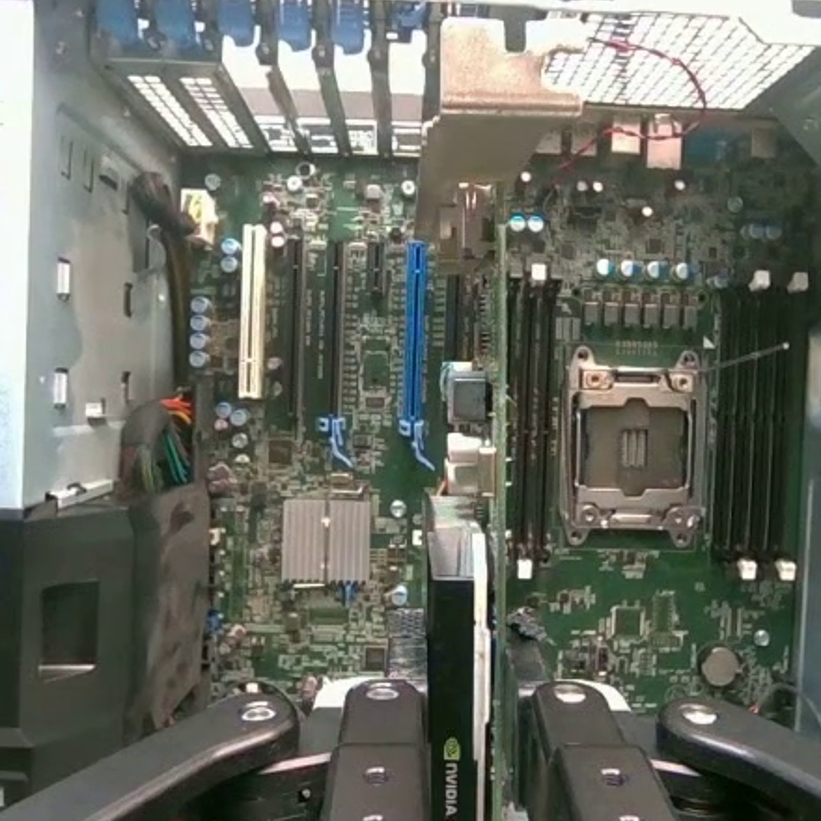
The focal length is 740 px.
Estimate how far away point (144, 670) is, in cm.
27.8
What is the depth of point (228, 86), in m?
0.29
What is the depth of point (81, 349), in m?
0.27
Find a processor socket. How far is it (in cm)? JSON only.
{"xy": [635, 428], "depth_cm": 38.1}
